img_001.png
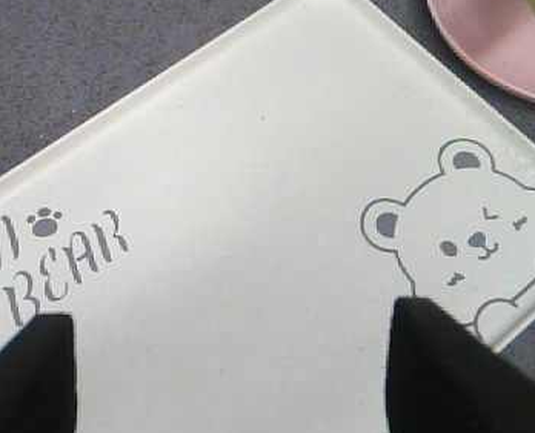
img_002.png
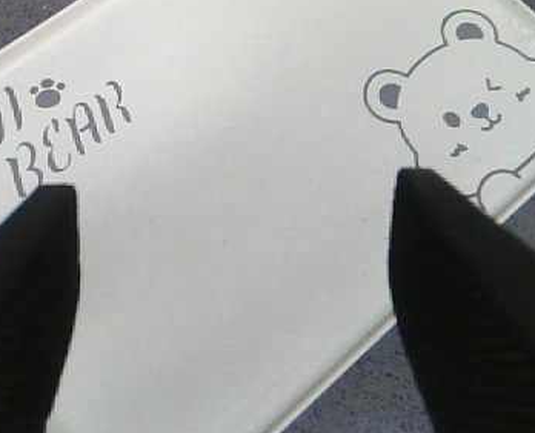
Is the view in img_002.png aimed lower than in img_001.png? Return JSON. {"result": "yes"}
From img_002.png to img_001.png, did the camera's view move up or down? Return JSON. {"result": "up"}
